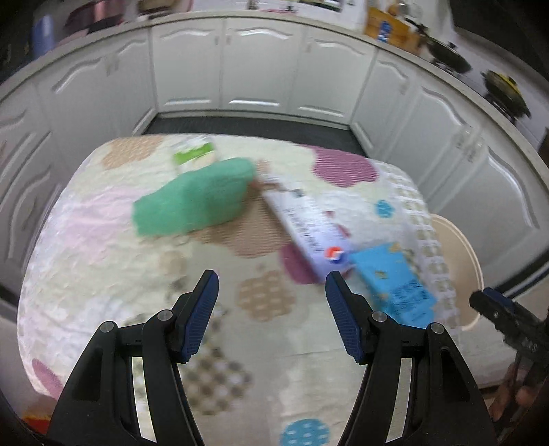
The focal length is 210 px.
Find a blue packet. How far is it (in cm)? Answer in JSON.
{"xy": [394, 281], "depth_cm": 17.5}
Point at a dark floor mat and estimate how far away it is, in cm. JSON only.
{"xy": [247, 124], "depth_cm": 126.4}
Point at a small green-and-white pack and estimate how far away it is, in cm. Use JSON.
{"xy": [195, 151], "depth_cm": 24.5}
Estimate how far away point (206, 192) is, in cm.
17.8
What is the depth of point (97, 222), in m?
0.19
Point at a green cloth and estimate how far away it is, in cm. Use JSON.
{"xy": [195, 199], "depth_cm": 17.7}
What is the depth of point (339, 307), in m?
0.09
